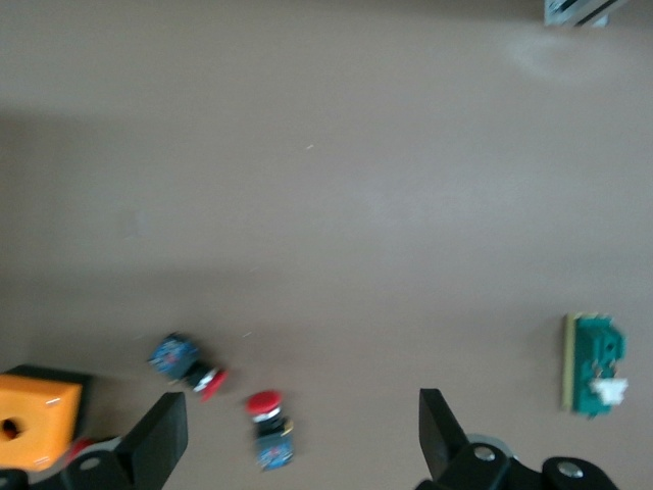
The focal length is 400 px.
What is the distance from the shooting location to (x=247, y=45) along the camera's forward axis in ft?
1.418

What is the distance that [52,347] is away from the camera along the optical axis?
427 millimetres

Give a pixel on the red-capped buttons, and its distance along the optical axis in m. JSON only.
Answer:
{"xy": [267, 423], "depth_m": 0.434}

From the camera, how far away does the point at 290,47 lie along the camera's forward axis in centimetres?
43.8

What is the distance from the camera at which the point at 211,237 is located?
0.439 metres

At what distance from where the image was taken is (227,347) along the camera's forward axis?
1.471 ft

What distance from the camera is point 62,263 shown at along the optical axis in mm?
423

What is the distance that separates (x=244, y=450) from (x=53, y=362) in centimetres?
23.2

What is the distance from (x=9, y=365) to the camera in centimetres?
42.3

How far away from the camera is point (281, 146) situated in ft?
1.452

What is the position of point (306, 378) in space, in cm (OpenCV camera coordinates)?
(-2.7, 15.0, 46.1)

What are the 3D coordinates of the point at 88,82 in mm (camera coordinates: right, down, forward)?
(-256, -177, 416)

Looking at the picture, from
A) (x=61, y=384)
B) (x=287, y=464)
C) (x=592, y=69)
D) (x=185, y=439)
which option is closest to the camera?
(x=185, y=439)

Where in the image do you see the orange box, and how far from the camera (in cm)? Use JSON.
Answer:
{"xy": [37, 417], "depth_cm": 37.1}

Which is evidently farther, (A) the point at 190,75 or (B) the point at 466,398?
(B) the point at 466,398

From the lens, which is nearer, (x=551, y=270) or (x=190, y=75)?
(x=190, y=75)

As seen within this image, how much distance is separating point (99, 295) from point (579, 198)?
0.576 meters

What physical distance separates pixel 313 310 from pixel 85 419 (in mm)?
277

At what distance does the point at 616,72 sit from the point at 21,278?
72.9cm
